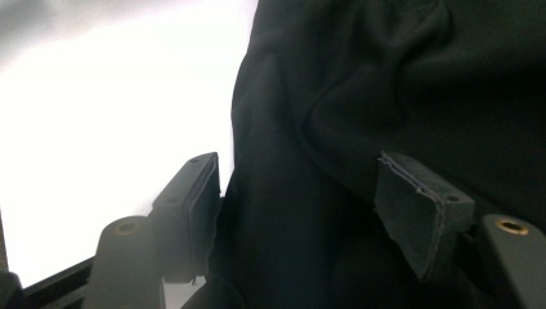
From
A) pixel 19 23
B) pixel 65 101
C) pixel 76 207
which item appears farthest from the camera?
pixel 19 23

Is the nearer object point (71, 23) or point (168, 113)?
point (168, 113)

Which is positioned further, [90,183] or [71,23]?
[71,23]

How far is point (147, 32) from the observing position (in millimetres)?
185

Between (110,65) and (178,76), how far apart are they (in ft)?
0.167

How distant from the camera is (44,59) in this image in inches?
7.44

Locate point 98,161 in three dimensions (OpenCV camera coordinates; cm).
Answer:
(-9.2, 0.4, 14.7)

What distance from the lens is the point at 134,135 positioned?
0.151 metres

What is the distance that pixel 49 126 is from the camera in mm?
162

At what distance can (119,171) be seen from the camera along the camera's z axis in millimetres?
143

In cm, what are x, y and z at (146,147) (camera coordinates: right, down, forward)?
(-6.6, -0.4, 14.7)

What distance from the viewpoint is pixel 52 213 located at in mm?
137

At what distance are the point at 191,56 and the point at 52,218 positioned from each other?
0.114 meters

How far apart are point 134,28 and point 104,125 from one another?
3.00 inches

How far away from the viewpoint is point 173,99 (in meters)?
0.158

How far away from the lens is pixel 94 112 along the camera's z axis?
6.38 inches

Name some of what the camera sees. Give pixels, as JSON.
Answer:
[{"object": "cloth", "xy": [361, 77]}]
